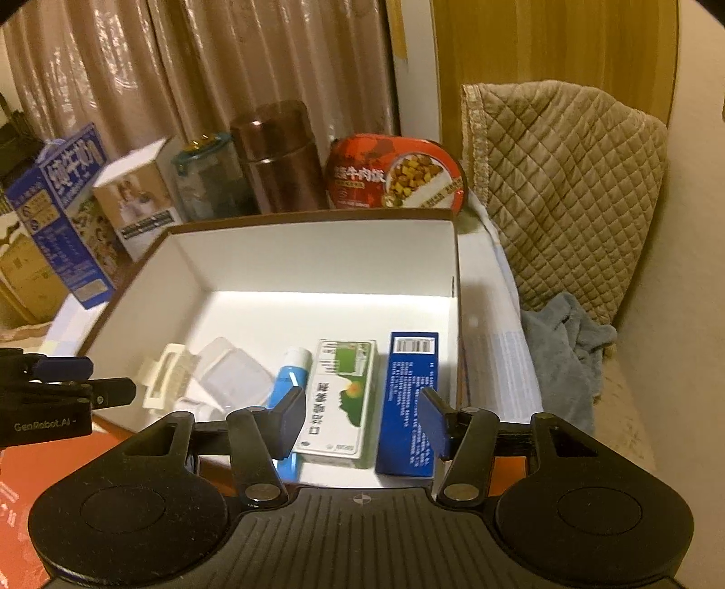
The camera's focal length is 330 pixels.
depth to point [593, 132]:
391 millimetres
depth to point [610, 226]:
492 millimetres
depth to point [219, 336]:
381 millimetres
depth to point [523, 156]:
436 millimetres
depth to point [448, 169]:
385 millimetres
